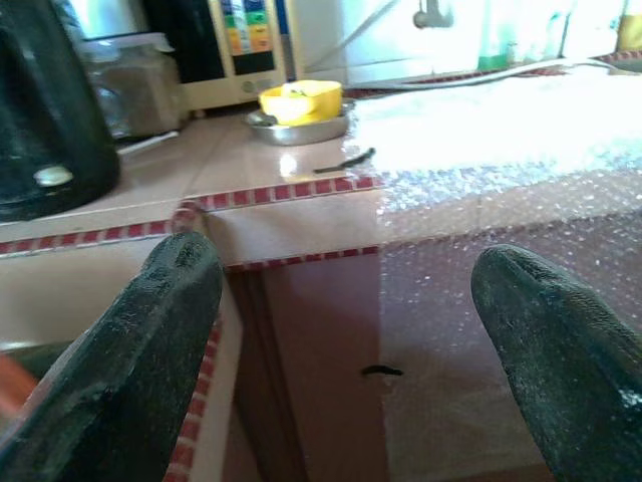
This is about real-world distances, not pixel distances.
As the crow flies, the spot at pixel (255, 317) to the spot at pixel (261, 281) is two inches.
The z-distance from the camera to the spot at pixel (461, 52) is thirty-four inches.
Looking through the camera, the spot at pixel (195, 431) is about twelve inches away.
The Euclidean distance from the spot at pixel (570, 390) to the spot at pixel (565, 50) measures forty inches.
